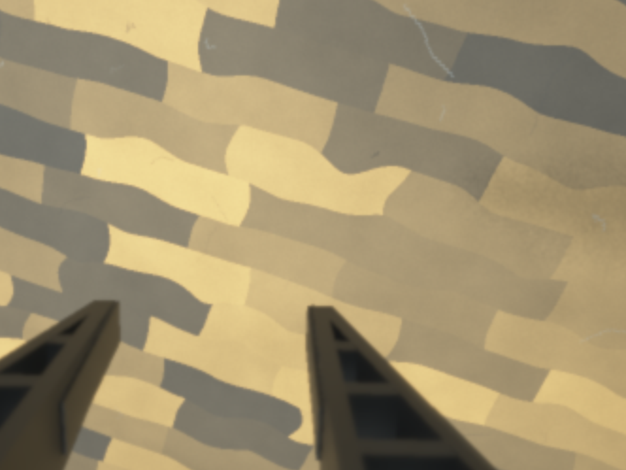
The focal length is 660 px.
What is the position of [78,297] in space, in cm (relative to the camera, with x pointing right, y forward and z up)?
(-9.7, 27.0, -2.5)

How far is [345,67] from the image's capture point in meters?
0.214

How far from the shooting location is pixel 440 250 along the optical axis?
24.1cm

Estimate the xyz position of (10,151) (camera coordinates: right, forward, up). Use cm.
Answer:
(-11.5, 24.3, 3.2)

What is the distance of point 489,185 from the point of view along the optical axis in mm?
227

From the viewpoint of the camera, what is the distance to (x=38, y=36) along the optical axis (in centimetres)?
22.1

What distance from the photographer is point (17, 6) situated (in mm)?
217

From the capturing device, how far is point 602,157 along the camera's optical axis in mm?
218

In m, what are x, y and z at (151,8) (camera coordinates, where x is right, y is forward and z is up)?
(-0.054, 0.212, 0.075)

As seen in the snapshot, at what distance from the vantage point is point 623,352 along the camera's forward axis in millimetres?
251

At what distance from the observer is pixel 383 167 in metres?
0.229

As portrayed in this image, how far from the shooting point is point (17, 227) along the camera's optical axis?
258 millimetres
